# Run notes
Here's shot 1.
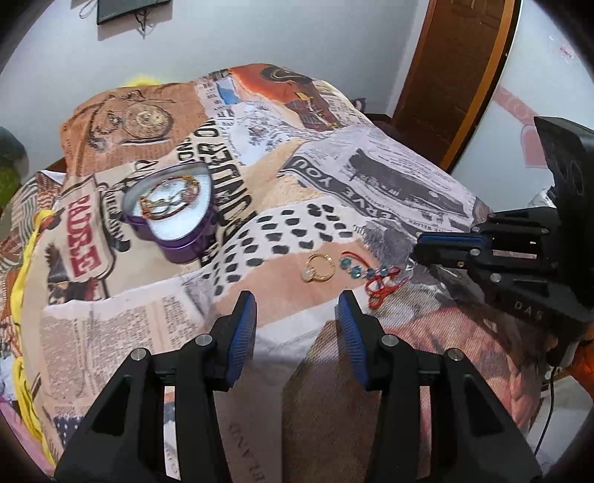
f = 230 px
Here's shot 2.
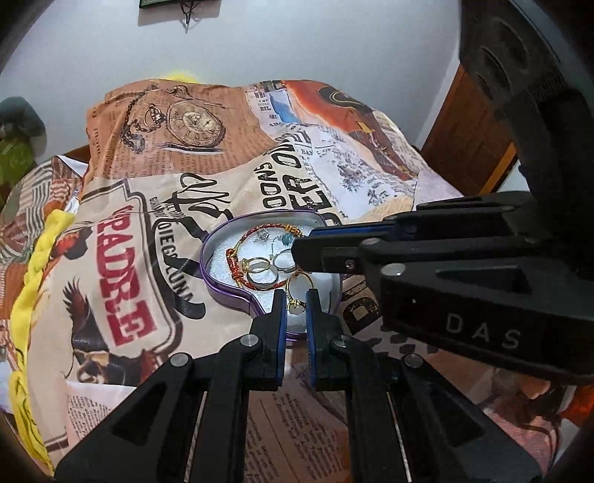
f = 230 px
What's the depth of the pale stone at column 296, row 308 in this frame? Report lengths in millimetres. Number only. 142
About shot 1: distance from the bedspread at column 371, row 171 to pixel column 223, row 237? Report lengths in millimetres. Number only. 193
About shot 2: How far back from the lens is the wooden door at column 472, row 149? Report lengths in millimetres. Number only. 1350
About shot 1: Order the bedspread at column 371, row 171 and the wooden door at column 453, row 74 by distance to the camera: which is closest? bedspread
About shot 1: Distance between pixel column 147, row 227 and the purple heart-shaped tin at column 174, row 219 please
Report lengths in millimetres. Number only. 28
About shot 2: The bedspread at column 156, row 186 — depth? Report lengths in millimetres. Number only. 295
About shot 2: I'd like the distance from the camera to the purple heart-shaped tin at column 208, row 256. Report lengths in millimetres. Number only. 146
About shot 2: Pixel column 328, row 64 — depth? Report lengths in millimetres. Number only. 1086
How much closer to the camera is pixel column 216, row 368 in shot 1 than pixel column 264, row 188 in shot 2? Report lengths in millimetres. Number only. 164
